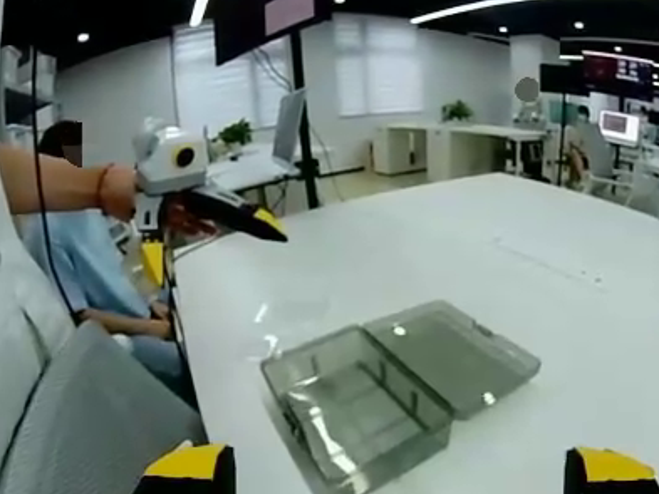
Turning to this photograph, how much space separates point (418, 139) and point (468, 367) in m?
4.987

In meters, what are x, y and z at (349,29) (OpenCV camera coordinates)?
(0.139, -3.444, 4.852)

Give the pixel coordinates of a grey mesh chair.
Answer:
[66, 456]

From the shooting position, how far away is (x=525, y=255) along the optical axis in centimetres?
57.7

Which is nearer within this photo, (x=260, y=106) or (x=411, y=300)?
(x=411, y=300)

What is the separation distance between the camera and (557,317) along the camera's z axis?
15.42 inches

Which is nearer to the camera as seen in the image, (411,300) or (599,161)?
(411,300)

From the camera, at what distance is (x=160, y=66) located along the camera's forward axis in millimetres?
4308

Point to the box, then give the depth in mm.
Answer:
[358,406], 320 mm

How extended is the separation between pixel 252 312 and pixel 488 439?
1.235 feet

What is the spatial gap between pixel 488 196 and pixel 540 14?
5385 mm

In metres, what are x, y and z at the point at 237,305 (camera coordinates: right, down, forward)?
(-0.149, 0.089, 0.550)

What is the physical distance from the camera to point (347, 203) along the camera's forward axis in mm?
1023

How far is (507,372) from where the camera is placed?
0.295 metres

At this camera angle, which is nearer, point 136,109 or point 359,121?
point 136,109

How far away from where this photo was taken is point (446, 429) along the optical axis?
0.238 meters

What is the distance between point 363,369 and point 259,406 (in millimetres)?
120

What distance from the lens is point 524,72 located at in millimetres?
5028

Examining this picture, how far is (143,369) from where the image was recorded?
312 mm
